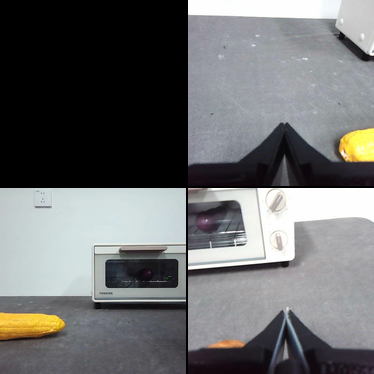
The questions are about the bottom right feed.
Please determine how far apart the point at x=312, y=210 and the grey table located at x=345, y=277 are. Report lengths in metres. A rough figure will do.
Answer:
The Euclidean distance from the point at x=312, y=210 to the grey table located at x=345, y=277 measures 0.45 m.
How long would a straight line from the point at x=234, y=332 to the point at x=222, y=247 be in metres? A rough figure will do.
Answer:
distance from the point at x=234, y=332 to the point at x=222, y=247 is roughly 0.18 m
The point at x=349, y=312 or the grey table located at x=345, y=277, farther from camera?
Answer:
Of the point at x=349, y=312 and the grey table located at x=345, y=277, the one farther from the camera is the grey table located at x=345, y=277.
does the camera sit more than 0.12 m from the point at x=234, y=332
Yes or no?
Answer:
Yes.
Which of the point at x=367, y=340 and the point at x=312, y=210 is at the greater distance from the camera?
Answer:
Depth comparison of the point at x=367, y=340 and the point at x=312, y=210: the farther is the point at x=312, y=210.
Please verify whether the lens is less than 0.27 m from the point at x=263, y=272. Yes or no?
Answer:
No.
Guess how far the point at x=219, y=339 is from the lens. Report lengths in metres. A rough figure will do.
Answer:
The point at x=219, y=339 lies at roughly 0.26 m from the camera.
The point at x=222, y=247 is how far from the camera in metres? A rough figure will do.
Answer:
The point at x=222, y=247 lies at roughly 0.36 m from the camera.
